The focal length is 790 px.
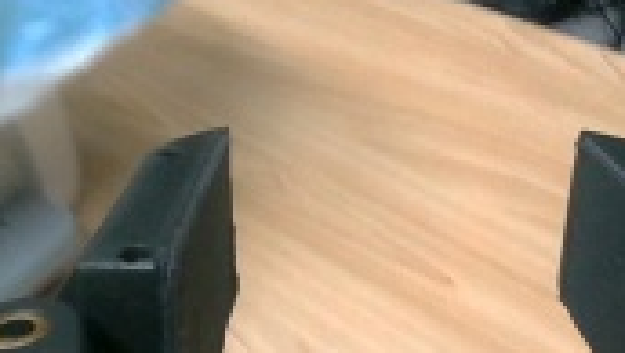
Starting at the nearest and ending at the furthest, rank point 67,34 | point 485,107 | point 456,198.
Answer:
point 67,34 < point 456,198 < point 485,107

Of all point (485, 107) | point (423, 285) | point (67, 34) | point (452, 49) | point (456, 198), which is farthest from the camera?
point (452, 49)

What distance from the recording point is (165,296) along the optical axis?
7.1 cm

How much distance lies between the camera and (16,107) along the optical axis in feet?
0.813

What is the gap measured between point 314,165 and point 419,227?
6.4 centimetres

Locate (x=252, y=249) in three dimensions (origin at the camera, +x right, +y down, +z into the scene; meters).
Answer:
(-0.024, 0.030, 0.327)

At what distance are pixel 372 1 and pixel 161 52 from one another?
0.134 meters

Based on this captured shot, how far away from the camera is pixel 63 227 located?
31.3 centimetres

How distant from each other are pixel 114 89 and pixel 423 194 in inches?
7.49

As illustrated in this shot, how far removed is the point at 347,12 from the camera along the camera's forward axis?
48.2 cm

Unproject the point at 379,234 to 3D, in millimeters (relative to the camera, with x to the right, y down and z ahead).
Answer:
(28, 24, 327)

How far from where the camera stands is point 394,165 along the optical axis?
0.362 meters

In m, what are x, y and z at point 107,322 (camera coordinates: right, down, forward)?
(-0.018, 0.013, 0.072)

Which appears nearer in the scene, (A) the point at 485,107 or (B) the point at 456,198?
(B) the point at 456,198

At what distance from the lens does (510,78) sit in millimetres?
411

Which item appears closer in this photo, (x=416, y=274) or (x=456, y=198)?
(x=416, y=274)

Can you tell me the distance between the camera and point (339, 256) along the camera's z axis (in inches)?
12.53

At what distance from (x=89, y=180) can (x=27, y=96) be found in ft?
0.422

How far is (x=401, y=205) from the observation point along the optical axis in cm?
34.0

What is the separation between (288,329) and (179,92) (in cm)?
17.9

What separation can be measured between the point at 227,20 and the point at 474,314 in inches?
10.76

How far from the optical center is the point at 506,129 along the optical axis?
37.6cm
